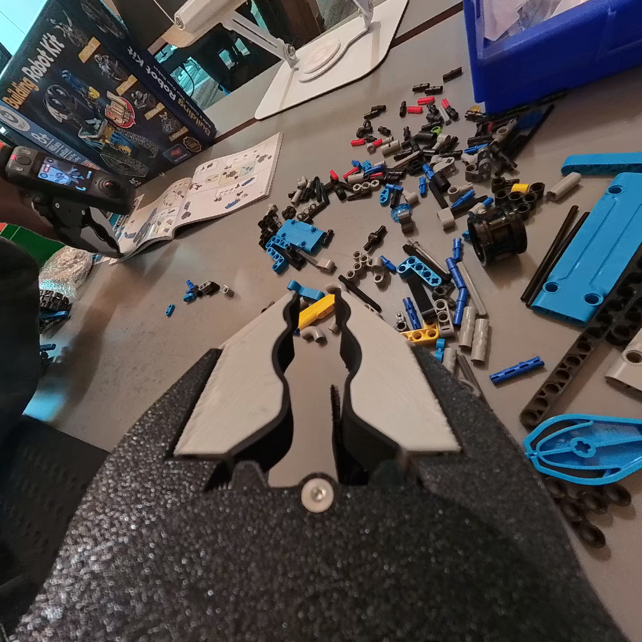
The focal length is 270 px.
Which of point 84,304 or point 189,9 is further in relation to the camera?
point 84,304

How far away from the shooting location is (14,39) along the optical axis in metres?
3.218

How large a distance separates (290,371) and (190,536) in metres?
0.161

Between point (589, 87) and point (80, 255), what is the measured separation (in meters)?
0.706

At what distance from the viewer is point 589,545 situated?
10.4 cm

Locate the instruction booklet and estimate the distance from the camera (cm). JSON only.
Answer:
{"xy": [224, 186], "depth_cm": 38.7}

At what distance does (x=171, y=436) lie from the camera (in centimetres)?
6.6

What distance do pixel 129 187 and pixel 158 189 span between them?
0.223 metres

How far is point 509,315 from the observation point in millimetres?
152

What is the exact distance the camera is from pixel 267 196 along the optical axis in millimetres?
330

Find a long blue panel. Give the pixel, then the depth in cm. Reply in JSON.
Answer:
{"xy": [594, 242], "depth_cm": 13.9}

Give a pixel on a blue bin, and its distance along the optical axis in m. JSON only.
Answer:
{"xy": [558, 48], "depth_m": 0.160}

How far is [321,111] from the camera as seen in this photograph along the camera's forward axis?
353mm

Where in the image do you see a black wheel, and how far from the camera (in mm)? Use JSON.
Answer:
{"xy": [497, 235], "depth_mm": 148}

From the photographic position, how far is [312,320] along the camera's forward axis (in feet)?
0.692

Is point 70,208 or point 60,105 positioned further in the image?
point 60,105

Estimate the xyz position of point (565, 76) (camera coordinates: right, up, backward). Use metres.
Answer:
(0.160, 0.160, -0.179)

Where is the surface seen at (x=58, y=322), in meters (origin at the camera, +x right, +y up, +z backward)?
(-0.485, -0.002, -0.502)

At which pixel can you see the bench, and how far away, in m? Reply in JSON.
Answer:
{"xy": [136, 347], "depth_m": 0.331}

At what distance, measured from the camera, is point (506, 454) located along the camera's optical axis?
0.204ft

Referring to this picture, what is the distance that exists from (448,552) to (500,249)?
153 millimetres

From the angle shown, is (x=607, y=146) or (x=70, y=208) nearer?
(x=607, y=146)
